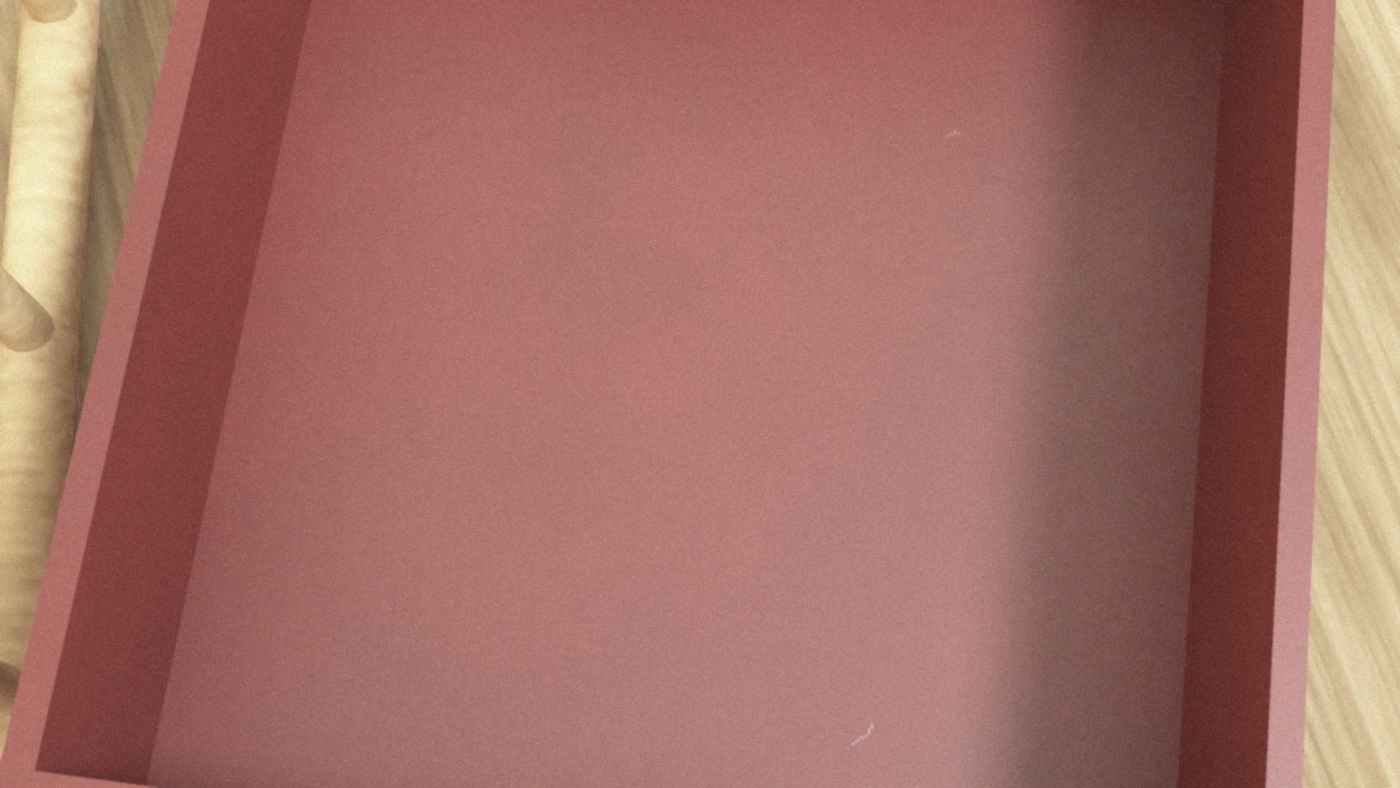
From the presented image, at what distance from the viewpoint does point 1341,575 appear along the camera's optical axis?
0.884 feet

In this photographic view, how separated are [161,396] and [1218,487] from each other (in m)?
0.138

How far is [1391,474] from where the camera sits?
27.4cm

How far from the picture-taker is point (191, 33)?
0.243 meters

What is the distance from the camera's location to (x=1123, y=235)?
281mm

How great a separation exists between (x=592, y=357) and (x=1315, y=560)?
4.16 inches

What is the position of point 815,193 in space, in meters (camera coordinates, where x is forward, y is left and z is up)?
(0.283, -0.017, 0.029)

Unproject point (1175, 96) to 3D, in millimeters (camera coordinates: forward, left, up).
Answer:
(287, -71, 44)

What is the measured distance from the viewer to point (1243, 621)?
0.235 m

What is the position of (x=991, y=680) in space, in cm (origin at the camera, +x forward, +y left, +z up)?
(26.3, -4.0, -3.9)

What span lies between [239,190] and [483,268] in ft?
0.119

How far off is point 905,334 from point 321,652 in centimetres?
9.3

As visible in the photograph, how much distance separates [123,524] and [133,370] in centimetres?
1.9

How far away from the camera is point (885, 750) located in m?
0.260

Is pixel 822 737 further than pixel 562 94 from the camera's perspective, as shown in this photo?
No

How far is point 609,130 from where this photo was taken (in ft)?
0.938

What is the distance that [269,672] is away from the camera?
0.864ft

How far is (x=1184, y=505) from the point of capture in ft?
0.884

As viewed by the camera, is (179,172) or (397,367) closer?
(179,172)

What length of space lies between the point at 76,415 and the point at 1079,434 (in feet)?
0.470

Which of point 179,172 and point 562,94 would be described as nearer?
point 179,172
